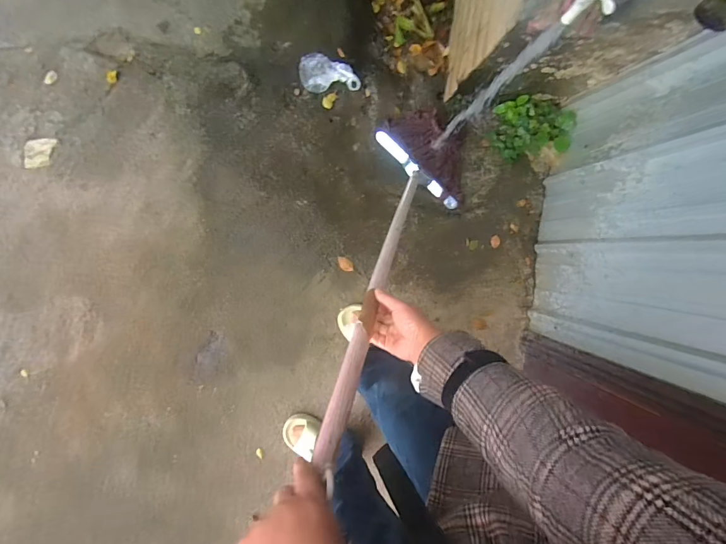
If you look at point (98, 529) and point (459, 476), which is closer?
point (459, 476)

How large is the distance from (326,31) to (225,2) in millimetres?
339

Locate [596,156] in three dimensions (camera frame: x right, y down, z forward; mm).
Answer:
(656, -323, 1107)

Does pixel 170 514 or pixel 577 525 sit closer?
pixel 577 525

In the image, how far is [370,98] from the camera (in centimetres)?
128.9

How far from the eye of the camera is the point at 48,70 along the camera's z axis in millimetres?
1218

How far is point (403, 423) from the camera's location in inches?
28.40

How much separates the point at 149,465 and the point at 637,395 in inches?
52.11

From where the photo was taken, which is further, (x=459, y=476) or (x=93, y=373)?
(x=93, y=373)

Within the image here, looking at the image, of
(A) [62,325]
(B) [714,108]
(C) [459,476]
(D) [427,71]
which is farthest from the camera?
(D) [427,71]

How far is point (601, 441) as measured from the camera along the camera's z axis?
0.919 ft

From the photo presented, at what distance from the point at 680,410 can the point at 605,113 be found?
78.4 centimetres

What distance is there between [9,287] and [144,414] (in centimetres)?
54.2

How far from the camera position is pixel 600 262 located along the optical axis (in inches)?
40.67

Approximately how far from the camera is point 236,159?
1.223 m

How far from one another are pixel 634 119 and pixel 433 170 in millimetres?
556

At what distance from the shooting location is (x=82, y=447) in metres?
1.175

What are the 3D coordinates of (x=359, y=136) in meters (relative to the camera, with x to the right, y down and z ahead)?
(-0.011, -0.437, 1.275)

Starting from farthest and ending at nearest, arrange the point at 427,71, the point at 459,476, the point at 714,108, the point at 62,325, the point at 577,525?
the point at 427,71 > the point at 62,325 > the point at 714,108 > the point at 459,476 > the point at 577,525

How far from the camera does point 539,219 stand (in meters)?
1.318

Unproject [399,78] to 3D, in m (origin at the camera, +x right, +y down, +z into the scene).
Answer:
(0.125, -0.665, 1.359)

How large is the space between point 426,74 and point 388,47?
16.0 centimetres

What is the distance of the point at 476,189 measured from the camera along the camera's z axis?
1329 mm
